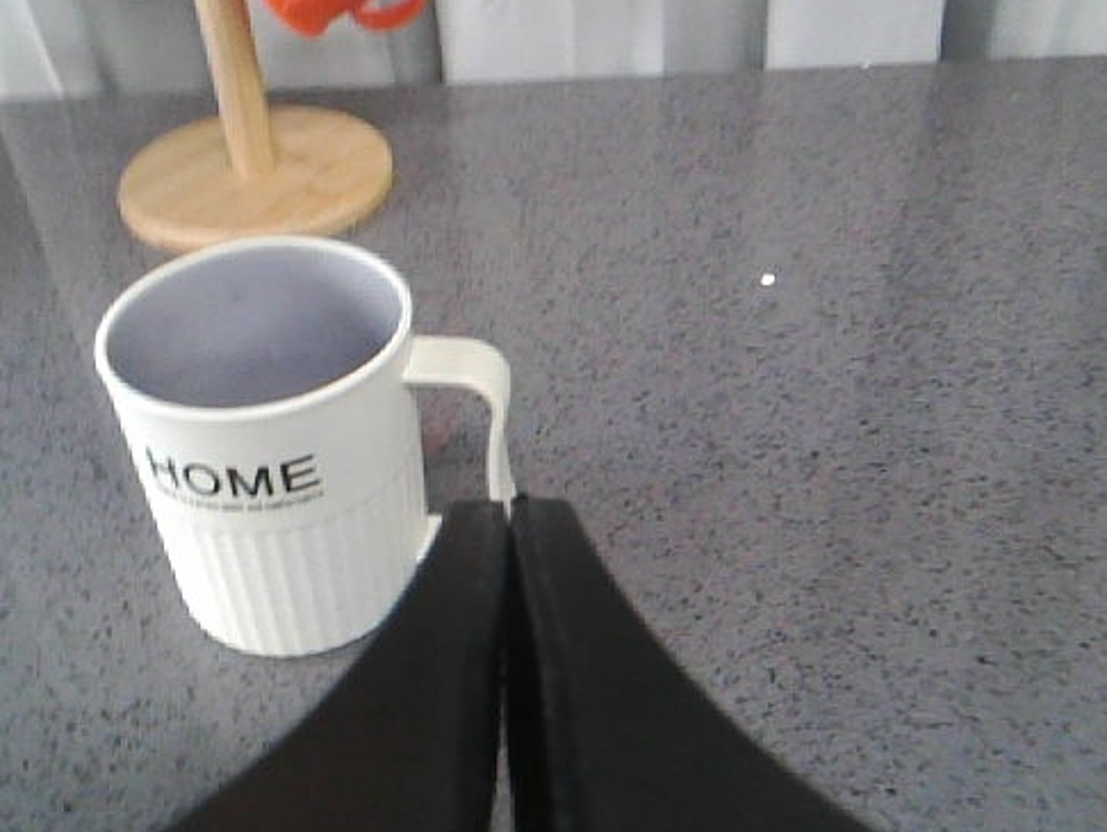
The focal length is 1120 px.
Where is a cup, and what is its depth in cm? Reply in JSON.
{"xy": [260, 361], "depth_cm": 35.2}
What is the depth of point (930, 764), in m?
0.290
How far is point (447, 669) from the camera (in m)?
0.080
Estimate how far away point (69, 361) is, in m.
0.451
